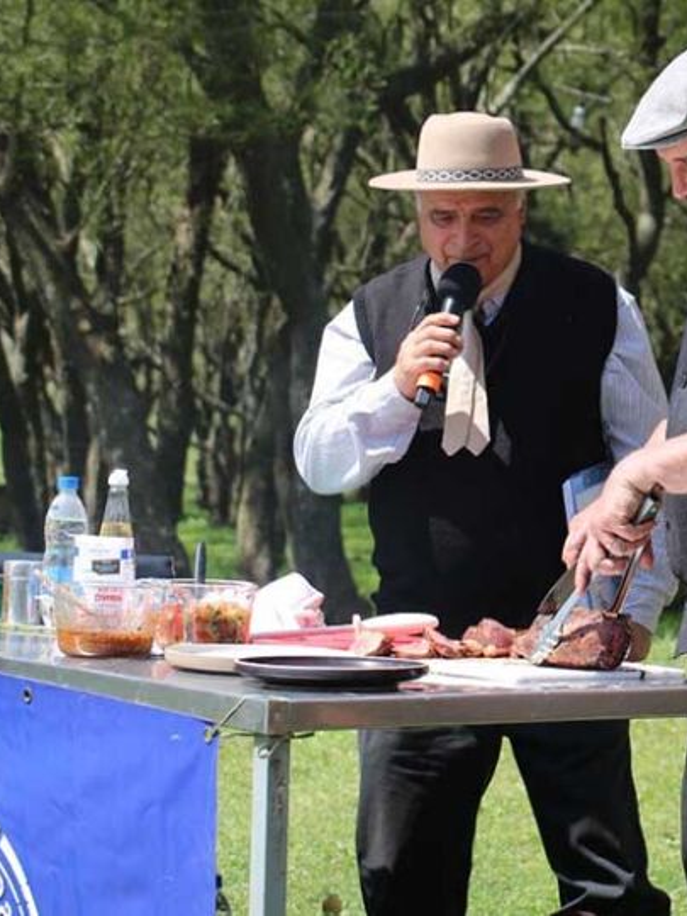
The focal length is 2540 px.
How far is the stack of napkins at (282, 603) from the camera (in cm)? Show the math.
Edge pixels: (252, 603), (322, 603)
True size ≈ 14.3 cm
Size in pixels = 322 − 252 = 70 px
Depth = focal length × true size / size in pixels = 2540 × 14.3 / 70 = 518.9 cm
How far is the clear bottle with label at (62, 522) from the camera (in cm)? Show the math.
Edge pixels: (69, 474), (63, 581)
True size ≈ 21.9 cm
Size in pixels = √((69 − 63)² + (581 − 474)²) = 107 px
Depth = focal length × true size / size in pixels = 2540 × 21.9 / 107 = 519.9 cm
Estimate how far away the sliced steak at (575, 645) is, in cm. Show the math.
Edge pixels: (519, 634), (641, 642)
True size ≈ 22.1 cm
Size in pixels = √((641 − 519)² + (642 − 634)²) = 122 px
Depth = focal length × true size / size in pixels = 2540 × 22.1 / 122 = 460.1 cm
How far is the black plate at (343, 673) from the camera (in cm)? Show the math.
Edge pixels: (235, 670), (423, 675)
True size ≈ 31.1 cm
Size in pixels = √((423 − 235)² + (675 − 670)²) = 188 px
Depth = focal length × true size / size in pixels = 2540 × 31.1 / 188 = 420.2 cm
